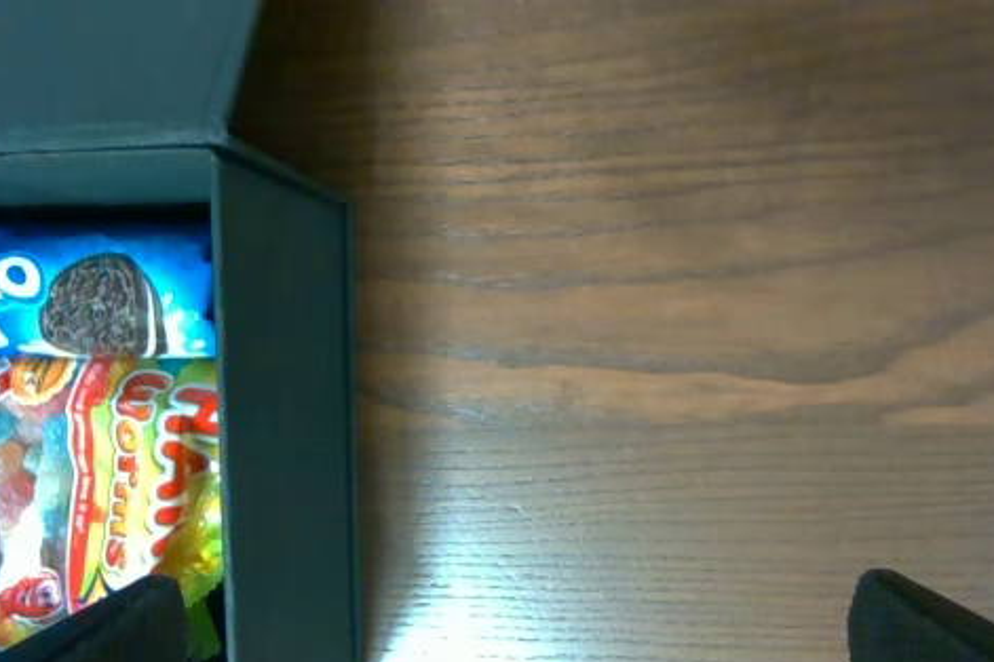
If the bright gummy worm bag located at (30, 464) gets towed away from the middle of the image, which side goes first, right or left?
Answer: Left
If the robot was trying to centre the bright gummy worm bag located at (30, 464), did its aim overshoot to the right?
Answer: Yes
